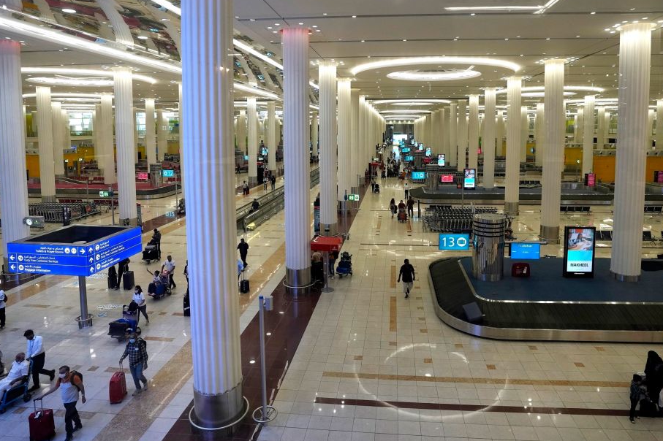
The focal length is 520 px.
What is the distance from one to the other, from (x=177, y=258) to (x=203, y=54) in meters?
12.7

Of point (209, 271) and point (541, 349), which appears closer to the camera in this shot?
point (209, 271)

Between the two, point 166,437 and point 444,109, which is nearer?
point 166,437

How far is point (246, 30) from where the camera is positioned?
14.1 m

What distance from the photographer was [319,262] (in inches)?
590

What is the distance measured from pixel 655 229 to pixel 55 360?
81.5ft

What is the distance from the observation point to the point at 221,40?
6904 millimetres

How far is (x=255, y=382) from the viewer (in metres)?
9.11

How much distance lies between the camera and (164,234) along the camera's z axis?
75.7 ft

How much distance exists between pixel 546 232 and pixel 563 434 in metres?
15.9

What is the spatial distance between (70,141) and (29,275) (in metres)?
57.0

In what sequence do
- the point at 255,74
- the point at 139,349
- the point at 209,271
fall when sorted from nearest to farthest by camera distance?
the point at 209,271
the point at 139,349
the point at 255,74

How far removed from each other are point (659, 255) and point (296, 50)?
540 inches

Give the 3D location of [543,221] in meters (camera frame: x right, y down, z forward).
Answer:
(9.04, 0.04, 22.16)

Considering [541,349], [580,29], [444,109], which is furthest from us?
[444,109]

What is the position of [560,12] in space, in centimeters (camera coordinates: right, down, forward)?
(527, -479, 1179)

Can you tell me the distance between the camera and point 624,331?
1100cm

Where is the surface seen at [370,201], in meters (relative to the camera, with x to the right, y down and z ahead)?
(2.55, -1.22, 33.55)

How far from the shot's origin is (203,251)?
7.24m

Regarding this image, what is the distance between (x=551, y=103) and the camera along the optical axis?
2107 cm

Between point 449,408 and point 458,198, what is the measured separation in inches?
978

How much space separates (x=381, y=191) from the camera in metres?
39.3
